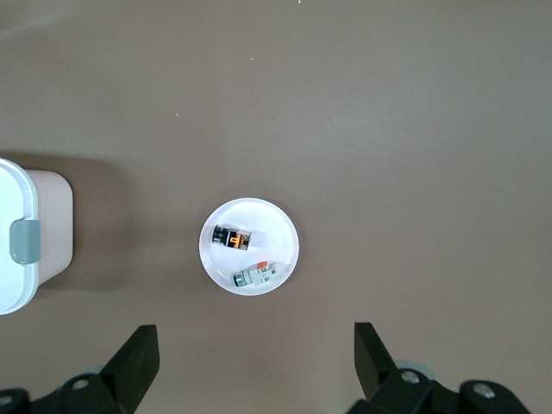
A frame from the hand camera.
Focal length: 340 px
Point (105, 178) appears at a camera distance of 63.0 cm.
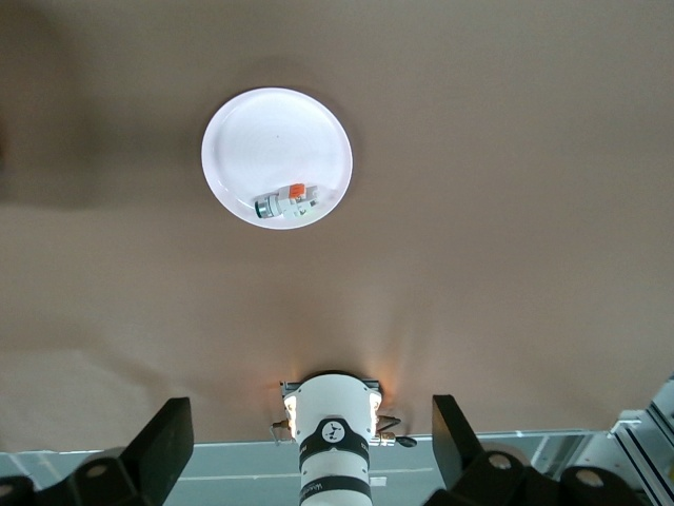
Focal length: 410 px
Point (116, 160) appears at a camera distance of 51.3 cm.
